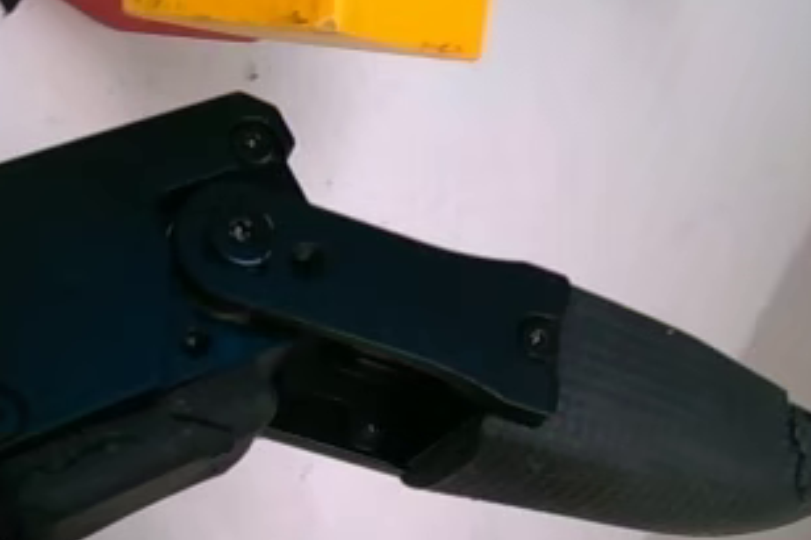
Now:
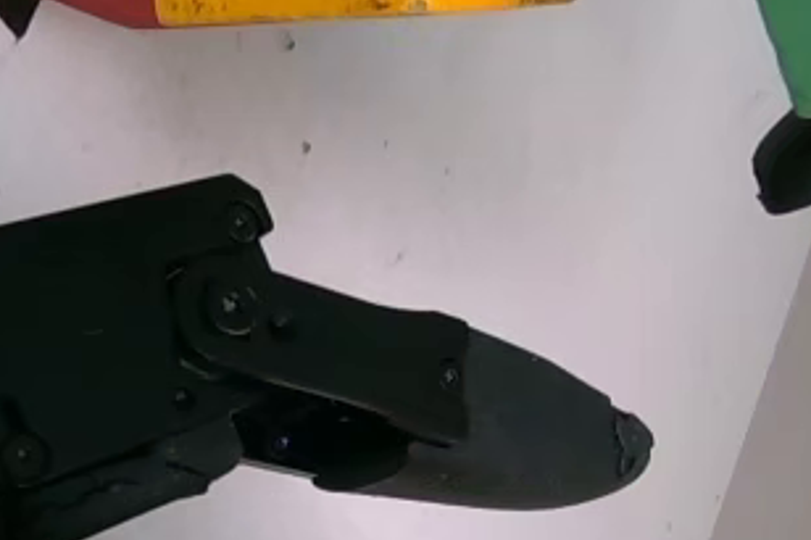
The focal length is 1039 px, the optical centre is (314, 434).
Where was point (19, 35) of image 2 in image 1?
[8, 11]
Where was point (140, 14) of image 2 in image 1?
[113, 6]
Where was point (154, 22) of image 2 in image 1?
[123, 14]
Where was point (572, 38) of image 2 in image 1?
[524, 128]
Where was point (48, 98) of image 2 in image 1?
[25, 71]
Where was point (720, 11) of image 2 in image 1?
[670, 136]
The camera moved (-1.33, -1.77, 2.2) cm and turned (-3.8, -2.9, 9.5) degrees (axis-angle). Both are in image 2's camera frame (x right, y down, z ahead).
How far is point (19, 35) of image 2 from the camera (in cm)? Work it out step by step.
In image 1: (8, 11)
Lens distortion: small
Without the rotation = (8, 11) rotated by (3.8, 2.9, -9.5) degrees = (-15, -11)
Parallax in y = -11 - 35 = -46 px
Pixels from centre = -11 - 434 = -445 px
Depth = (focal length * move down - pixels from centre * move ahead) / parallax = (1039 * (-1.77) - (-445) * 2.2) / (-46) = (-1839.03 - (-979)) / (-46) = -860.03 / (-46) = 18.7 cm
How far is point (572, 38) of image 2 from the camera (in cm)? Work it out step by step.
In image 1: (524, 128)
Lens distortion: small
Without the rotation = (524, 128) rotated by (3.8, 2.9, -9.5) degrees = (523, 12)
Parallax in x = 523 - 572 = -49 px
Pixels from centre = 523 - 314 = 209 px
Depth = (focal length * move right - pixels from centre * move ahead) / parallax = (1039 * (-1.33) - 209 * 2.2) / (-49) = (-1381.87 - 459.8) / (-49) = -1841.67 / (-49) = 37.6 cm
